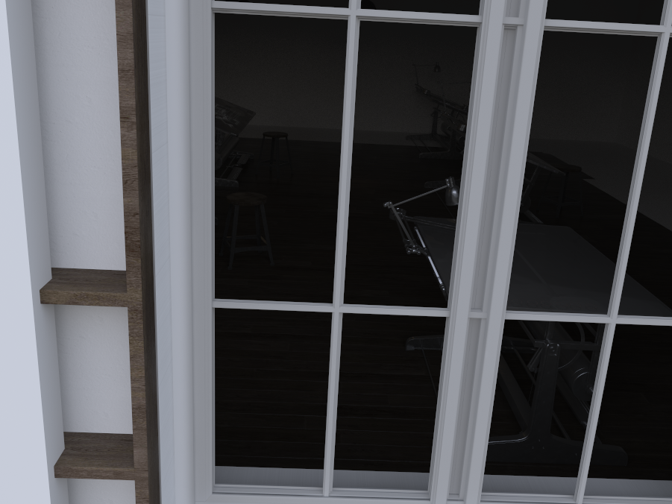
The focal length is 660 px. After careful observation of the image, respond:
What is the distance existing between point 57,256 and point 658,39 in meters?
1.37

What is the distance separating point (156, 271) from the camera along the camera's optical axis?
1.32m

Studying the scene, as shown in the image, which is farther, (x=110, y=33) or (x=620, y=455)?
(x=620, y=455)

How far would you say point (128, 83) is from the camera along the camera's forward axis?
1.23 m

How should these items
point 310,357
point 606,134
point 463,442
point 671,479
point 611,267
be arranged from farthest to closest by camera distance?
point 606,134, point 310,357, point 611,267, point 671,479, point 463,442

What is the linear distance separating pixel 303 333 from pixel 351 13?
115 inches

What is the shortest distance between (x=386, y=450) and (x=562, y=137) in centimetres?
1080

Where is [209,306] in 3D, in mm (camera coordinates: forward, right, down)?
(1508, -286, 122)

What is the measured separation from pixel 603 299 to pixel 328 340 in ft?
5.67

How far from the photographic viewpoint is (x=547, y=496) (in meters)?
1.73

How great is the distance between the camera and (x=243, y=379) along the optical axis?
351 centimetres

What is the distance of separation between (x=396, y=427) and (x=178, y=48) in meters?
2.32

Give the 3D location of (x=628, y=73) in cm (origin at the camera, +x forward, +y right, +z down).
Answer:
(1208, 541, -330)

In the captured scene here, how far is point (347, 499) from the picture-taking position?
168cm

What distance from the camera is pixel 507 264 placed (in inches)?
58.1

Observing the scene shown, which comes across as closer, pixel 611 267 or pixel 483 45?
pixel 483 45

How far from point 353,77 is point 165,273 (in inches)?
22.6

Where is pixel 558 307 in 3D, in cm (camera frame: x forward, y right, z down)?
(264, 89, 22)

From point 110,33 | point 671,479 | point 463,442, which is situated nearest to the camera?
point 110,33

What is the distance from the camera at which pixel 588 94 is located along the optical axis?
1224 cm

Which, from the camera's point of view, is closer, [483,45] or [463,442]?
[483,45]

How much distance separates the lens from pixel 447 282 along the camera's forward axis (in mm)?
2813

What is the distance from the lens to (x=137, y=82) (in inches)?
49.0
